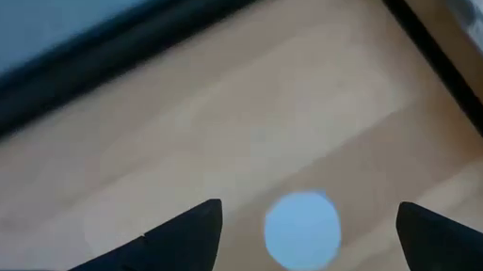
| depth to the white-capped bottle seen at (302, 231) | 4.0 inches |
